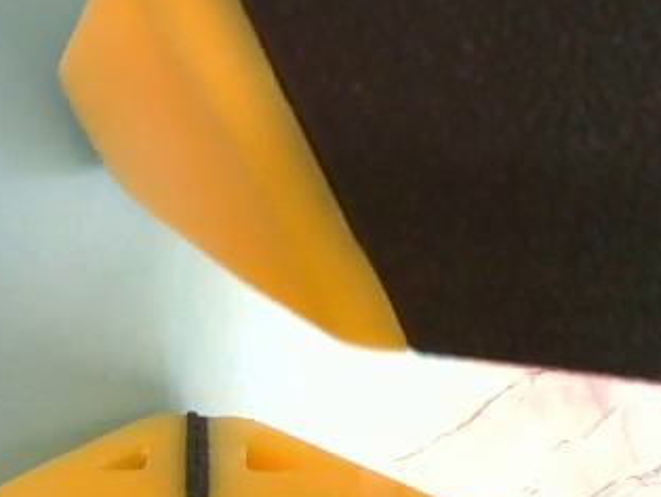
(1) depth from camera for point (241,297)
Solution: The z-distance from the camera to point (241,297) is 3.9 inches.
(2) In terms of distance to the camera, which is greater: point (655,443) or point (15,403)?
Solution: Comparing point (655,443) with point (15,403), the object at greater depth is point (655,443).
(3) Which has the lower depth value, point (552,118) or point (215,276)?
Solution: Between point (552,118) and point (215,276), the one more in the foreground is point (552,118).
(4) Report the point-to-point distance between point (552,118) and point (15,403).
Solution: The distance from point (552,118) to point (15,403) is 2.5 inches.
